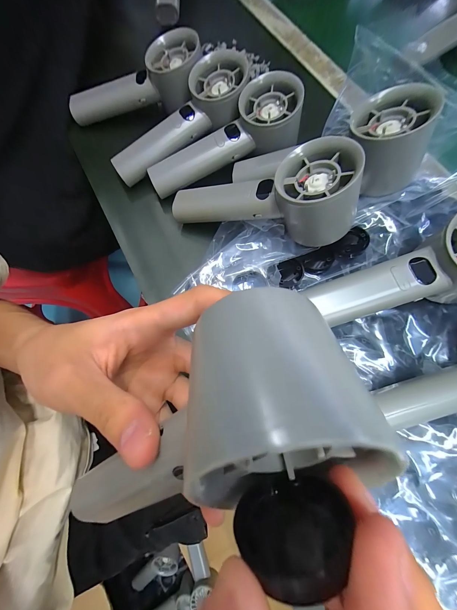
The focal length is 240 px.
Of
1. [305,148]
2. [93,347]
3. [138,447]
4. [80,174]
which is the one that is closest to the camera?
[138,447]

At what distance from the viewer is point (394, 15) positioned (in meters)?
0.54

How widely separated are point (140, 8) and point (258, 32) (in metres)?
0.17

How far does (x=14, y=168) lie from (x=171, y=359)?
0.36 meters

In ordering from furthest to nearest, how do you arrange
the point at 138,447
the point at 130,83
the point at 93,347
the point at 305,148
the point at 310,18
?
the point at 310,18, the point at 130,83, the point at 305,148, the point at 93,347, the point at 138,447

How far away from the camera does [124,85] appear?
267 millimetres

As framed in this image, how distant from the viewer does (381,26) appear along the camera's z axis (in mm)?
543

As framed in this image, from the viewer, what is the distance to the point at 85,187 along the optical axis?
0.33 metres

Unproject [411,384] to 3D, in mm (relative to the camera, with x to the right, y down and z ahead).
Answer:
(121, 53, 163)

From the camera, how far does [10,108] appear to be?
256 millimetres

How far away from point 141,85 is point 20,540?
498 mm

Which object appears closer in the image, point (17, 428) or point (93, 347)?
point (93, 347)

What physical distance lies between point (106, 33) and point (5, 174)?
0.810ft

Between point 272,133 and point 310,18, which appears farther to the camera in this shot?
point 310,18

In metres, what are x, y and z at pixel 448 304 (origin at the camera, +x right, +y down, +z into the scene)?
(0.178, 0.001, 0.203)

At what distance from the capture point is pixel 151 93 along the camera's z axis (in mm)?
263

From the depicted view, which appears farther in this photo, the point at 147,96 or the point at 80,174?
the point at 80,174

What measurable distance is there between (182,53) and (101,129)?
12.3cm

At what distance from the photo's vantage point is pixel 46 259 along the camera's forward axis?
40.2 centimetres

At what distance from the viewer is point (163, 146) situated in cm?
24.6

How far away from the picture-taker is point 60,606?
25.6cm

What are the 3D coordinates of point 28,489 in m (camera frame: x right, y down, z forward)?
(-0.218, 0.200, 0.245)

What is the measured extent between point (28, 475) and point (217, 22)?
69.6cm
